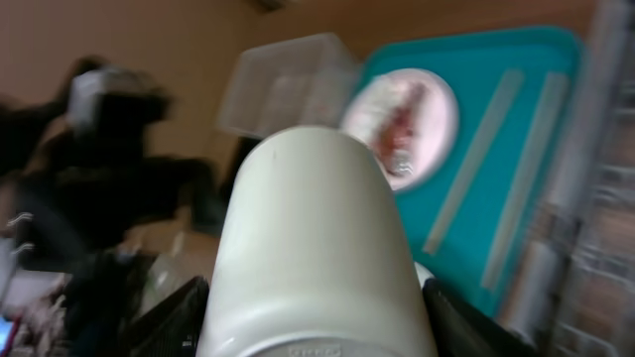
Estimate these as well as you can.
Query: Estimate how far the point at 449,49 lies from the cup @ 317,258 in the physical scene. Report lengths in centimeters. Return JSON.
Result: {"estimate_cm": 46.7}
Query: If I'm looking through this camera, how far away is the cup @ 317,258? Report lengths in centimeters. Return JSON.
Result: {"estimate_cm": 8.4}
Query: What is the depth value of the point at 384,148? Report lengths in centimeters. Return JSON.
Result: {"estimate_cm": 46.4}
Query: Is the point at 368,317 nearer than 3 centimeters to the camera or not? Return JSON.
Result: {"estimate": false}
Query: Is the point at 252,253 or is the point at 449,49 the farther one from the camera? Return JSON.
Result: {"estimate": "point at 449,49"}
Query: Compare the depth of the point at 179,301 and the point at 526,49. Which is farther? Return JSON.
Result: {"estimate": "point at 526,49"}
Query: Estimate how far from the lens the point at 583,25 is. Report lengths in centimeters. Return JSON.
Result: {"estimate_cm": 34.8}
